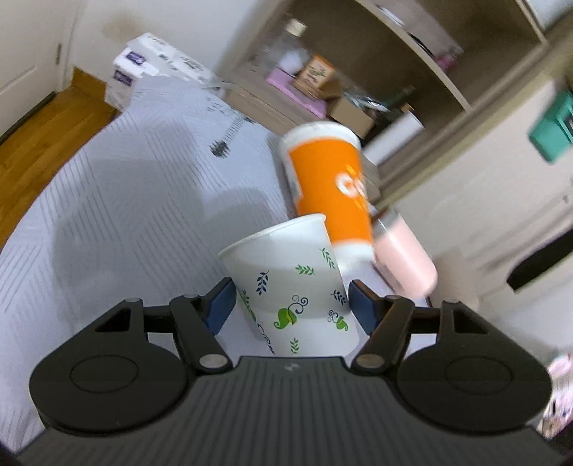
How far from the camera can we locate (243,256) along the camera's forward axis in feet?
0.43

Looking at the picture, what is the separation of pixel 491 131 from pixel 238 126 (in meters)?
0.53

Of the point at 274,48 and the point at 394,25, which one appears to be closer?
the point at 394,25

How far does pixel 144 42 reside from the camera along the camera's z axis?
56.0 centimetres

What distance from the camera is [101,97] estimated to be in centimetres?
95.0

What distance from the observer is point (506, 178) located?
50.3 centimetres

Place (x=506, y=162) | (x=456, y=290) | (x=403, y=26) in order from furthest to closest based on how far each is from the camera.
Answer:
1. (x=403, y=26)
2. (x=506, y=162)
3. (x=456, y=290)

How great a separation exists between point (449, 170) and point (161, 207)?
1.955 feet

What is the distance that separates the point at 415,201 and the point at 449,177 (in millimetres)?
110

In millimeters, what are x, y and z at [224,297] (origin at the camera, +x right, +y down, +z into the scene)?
(-32, 37, 125)

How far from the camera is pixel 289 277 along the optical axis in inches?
5.06

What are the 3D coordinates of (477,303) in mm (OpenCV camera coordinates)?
(284, 124, 319)

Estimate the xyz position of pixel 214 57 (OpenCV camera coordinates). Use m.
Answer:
(-0.268, -0.584, 0.793)

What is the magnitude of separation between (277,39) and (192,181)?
0.56 m

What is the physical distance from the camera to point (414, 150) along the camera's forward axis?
1.995ft

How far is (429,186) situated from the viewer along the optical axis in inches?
22.83

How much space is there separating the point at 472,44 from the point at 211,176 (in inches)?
33.31

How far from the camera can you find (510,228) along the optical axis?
2.002 feet

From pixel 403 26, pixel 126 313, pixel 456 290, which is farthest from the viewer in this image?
pixel 403 26

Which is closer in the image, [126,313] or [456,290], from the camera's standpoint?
[126,313]

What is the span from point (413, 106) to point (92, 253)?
82.6 cm

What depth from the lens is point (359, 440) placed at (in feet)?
0.12

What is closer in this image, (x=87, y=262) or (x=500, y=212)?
(x=87, y=262)
